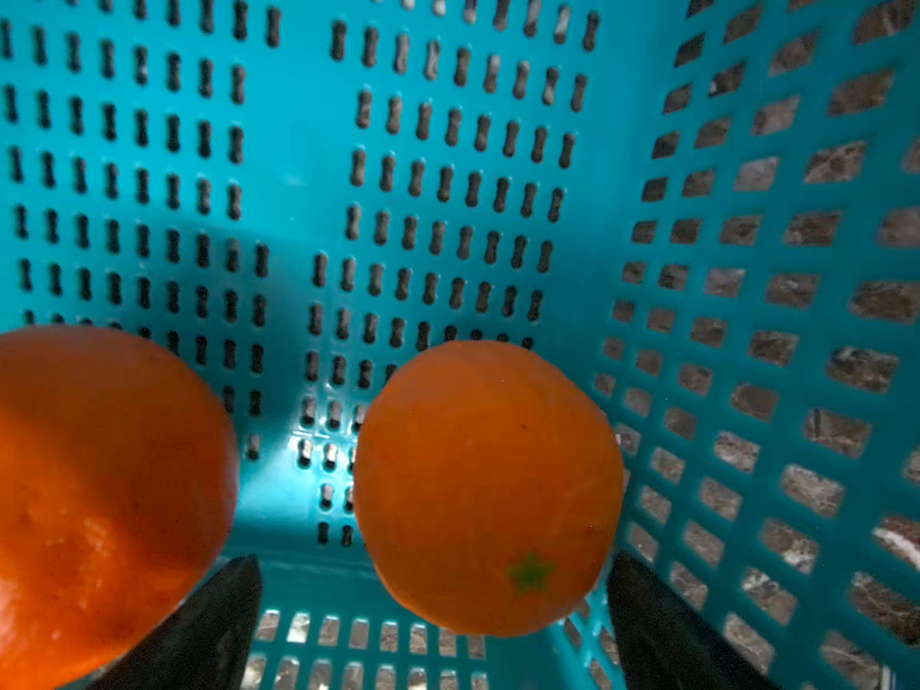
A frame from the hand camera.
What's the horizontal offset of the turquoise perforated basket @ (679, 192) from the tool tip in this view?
right by 0.069 metres
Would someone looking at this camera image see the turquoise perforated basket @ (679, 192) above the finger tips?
yes
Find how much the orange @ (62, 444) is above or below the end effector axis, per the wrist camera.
up by 0.035 metres
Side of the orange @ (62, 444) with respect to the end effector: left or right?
left
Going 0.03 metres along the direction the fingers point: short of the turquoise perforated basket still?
yes
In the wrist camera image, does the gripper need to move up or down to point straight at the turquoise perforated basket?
up
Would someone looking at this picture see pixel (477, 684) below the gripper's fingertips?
yes
